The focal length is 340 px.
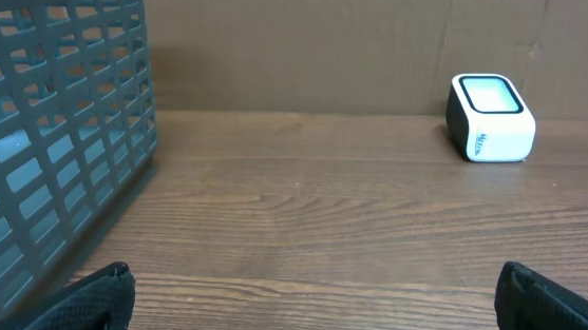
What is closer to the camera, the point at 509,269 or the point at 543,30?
the point at 509,269

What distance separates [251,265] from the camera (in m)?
0.320

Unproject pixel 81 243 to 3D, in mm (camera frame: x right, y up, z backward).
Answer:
(-190, -70, -314)

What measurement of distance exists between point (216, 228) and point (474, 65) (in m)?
0.485

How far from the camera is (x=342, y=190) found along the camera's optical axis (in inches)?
16.35

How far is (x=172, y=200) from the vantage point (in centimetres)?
40.6

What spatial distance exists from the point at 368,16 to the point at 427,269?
0.404 meters

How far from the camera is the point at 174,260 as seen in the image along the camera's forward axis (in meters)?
0.327

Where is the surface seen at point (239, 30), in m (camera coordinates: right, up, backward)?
(-0.092, 0.228, -0.578)

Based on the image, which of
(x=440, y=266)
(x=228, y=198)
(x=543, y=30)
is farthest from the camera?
(x=543, y=30)

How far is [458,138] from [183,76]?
481 mm

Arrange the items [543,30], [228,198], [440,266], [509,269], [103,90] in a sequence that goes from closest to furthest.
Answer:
1. [509,269]
2. [440,266]
3. [103,90]
4. [228,198]
5. [543,30]

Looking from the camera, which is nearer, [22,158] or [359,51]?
[22,158]

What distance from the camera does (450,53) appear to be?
0.550 metres

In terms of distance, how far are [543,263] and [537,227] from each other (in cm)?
5.4

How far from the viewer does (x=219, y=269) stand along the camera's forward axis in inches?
12.46

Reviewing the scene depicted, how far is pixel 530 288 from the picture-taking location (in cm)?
7.5

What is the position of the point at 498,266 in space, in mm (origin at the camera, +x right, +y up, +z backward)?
(188, -93, -306)

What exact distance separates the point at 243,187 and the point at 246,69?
0.269 meters

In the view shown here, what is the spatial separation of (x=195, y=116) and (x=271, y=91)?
14.3 centimetres

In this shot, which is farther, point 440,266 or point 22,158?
point 440,266

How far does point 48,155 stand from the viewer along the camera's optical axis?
25.3 centimetres

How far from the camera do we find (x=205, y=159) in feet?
1.597
